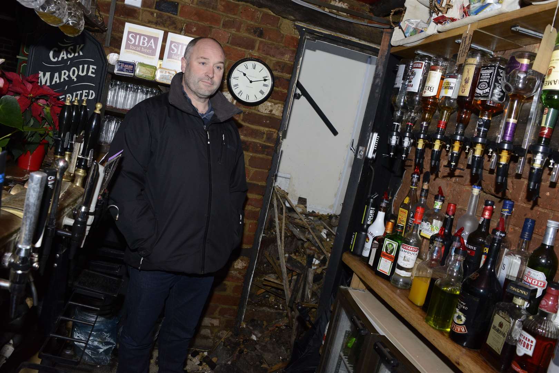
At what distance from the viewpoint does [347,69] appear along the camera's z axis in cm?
478

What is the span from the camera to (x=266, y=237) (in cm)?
394

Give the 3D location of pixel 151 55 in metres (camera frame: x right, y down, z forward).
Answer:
(-0.85, -0.87, 2.65)

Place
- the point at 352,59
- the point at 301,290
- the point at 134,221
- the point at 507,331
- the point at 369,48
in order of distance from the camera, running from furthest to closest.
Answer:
1. the point at 352,59
2. the point at 301,290
3. the point at 369,48
4. the point at 134,221
5. the point at 507,331

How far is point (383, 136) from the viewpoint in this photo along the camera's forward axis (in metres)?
2.36

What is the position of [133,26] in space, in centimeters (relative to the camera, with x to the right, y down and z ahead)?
(-96, -105, 263)

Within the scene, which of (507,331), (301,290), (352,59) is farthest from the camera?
(352,59)

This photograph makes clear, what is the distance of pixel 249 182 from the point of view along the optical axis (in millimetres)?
2979

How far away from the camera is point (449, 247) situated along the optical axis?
1.76 metres

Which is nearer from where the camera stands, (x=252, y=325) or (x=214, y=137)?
(x=214, y=137)

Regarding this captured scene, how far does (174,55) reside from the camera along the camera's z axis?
105 inches

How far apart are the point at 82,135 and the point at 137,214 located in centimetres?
42

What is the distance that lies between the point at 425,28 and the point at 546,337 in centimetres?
155

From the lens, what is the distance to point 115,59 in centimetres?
260

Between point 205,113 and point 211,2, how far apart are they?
100 centimetres

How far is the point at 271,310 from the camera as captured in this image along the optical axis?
350cm

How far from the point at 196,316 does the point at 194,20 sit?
1.90 metres

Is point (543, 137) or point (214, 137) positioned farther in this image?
point (214, 137)

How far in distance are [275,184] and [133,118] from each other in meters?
2.88

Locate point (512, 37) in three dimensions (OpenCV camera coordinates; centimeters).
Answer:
(95, -61, 163)

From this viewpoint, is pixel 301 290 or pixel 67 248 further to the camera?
pixel 301 290

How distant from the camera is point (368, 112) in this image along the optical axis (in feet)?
7.84

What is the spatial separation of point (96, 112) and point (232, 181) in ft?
2.65
